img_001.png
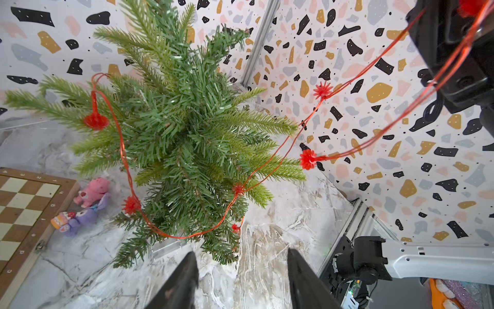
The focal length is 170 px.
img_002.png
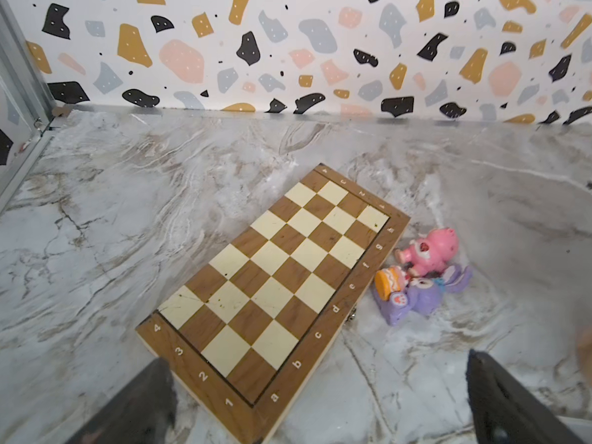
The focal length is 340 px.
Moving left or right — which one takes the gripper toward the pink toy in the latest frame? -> Right.
